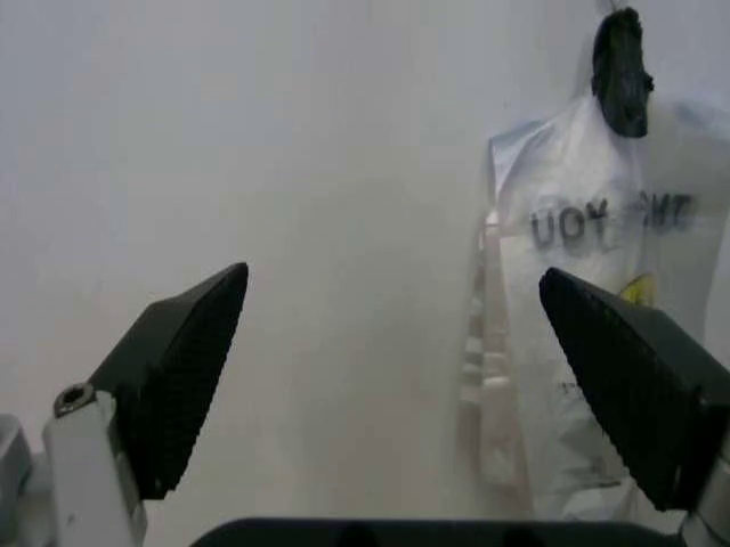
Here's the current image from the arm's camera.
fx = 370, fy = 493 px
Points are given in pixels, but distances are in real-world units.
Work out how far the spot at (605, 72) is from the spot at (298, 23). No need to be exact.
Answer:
The spot at (605, 72) and the spot at (298, 23) sit about 34 centimetres from each other.
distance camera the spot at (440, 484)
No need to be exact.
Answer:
The distance from the camera to the spot at (440, 484) is 52 centimetres.
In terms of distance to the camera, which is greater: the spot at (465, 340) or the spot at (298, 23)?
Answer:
Given the spot at (465, 340) and the spot at (298, 23), the farther one from the lens is the spot at (465, 340).
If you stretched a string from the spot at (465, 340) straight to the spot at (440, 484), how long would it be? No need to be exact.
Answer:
Measured point to point, the spot at (465, 340) and the spot at (440, 484) are 16 centimetres apart.
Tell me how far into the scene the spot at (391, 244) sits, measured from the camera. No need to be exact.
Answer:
From the lens, the spot at (391, 244) is about 45 centimetres away.
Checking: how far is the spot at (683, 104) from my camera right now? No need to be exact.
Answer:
Seen from the camera, the spot at (683, 104) lies at a depth of 44 centimetres.
